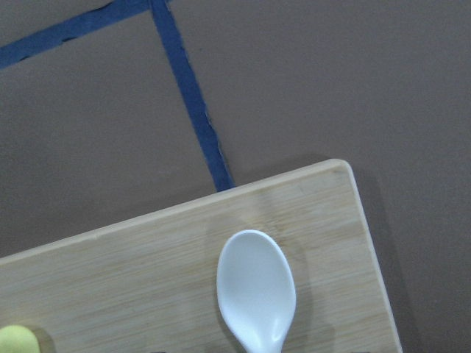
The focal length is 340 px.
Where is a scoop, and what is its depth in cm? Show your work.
Position in the image: (254, 279)
Edges: (217, 291), (294, 291)
Size in pixels = 294 - 217 = 77 px
Actual size: about 3.3 cm
Distance = focal length * actual size / size in pixels = 340 * 3.3 / 77 = 14.6 cm
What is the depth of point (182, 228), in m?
0.154
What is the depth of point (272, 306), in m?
0.145
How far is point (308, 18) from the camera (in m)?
0.162
